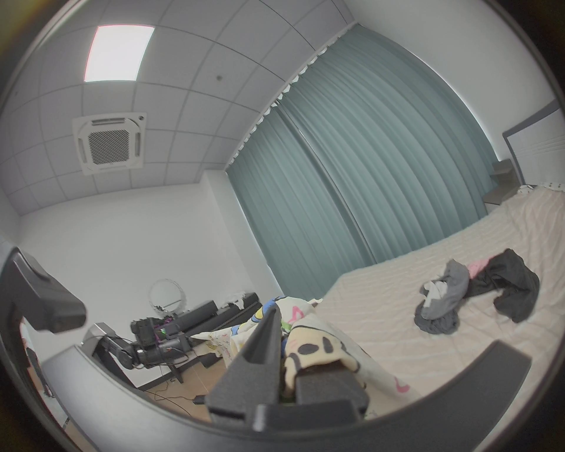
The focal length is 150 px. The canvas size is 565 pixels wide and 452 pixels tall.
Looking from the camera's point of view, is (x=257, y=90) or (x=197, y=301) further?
(x=197, y=301)

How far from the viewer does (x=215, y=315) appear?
177.9 cm

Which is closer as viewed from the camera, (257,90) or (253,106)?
(257,90)

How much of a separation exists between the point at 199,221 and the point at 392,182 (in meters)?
2.857

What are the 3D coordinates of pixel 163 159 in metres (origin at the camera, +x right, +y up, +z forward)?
(-1.817, 1.018, 1.847)

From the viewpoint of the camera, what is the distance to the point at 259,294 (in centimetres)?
229.1

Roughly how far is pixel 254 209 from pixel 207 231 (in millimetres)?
935

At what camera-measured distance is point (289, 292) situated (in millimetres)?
2435

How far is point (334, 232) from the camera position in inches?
69.26

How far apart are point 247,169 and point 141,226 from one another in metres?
1.977

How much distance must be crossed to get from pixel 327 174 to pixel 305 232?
791 mm

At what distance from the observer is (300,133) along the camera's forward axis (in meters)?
1.765

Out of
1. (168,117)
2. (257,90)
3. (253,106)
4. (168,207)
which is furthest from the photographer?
(168,207)

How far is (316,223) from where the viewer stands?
74.43 inches

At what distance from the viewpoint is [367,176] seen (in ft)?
4.584

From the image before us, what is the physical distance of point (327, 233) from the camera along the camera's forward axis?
1.819 m

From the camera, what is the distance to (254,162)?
7.845 ft

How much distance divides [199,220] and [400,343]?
2.913m

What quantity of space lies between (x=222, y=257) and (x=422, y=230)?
276.2 centimetres

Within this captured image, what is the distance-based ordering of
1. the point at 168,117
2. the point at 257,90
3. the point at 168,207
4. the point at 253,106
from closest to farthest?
the point at 168,117
the point at 257,90
the point at 253,106
the point at 168,207

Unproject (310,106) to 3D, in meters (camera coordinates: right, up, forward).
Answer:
(0.349, 1.492, 1.587)

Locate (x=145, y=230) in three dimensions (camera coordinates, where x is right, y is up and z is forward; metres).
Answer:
(-2.095, -0.062, 1.845)

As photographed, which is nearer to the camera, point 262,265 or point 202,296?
point 202,296
